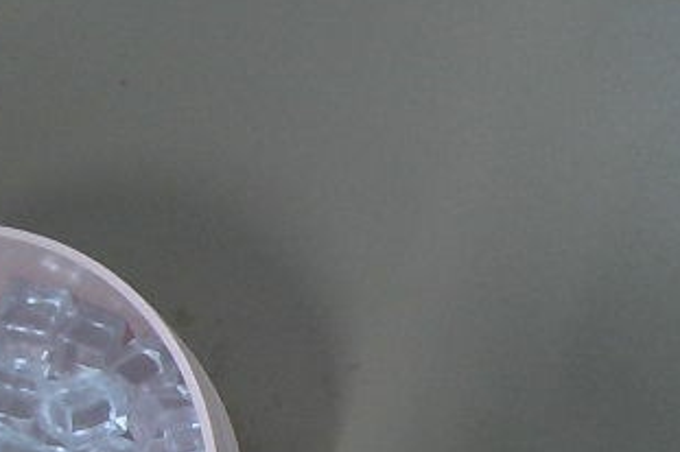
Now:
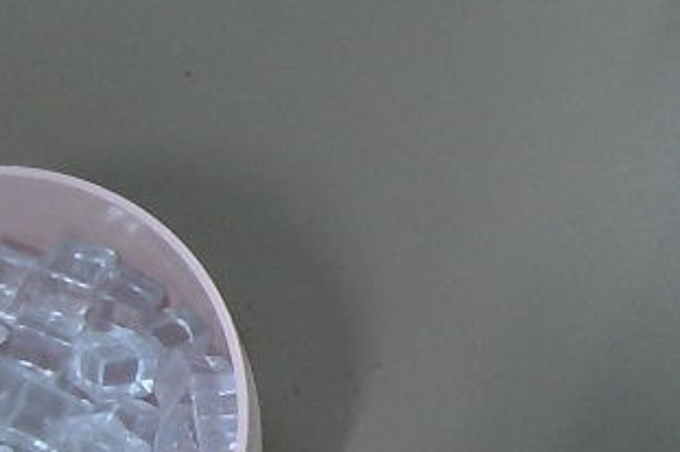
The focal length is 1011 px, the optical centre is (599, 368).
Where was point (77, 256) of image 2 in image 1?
[30, 301]
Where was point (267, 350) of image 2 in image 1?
[243, 363]
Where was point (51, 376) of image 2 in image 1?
[25, 425]
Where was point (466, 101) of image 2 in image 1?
[413, 75]
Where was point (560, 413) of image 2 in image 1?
[547, 395]
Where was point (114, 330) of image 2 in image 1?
[81, 371]
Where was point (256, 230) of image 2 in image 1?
[215, 240]
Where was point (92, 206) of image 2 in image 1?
[30, 253]
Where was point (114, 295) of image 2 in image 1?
[73, 337]
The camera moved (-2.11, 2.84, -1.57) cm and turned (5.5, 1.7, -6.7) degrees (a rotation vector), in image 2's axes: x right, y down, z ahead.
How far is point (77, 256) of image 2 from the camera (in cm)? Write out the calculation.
Same point in image 1: (30, 301)
Lens distortion: small
Without the rotation = (30, 301) rotated by (-5.5, -1.7, 6.7) degrees = (-1, 329)
Parallax in x = -1 − 77 = -78 px
Pixels from centre = -1 − 599 = -600 px
Depth = (focal length × move right − pixels from centre × move ahead) / parallax = (1011 × (-2.11) − (-600) × (-1.57)) / (-78) = (-2133.21 − 942) / (-78) = -3075.21 / (-78) = 39.4 cm
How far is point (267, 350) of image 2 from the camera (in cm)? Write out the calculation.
Same point in image 1: (243, 363)
Lens distortion: small
Without the rotation = (243, 363) rotated by (-5.5, -1.7, 6.7) degrees = (206, 417)
Parallax in y = 417 − 350 = 67 px
Pixels from centre = 417 − 368 = 49 px
Depth = (focal length × move down − pixels from centre × move ahead) / parallax = (1011 × 2.84 − 49 × (-1.57)) / 67 = (2871.24 − (-76.93)) / 67 = 2948.17 / 67 = 44.0 cm
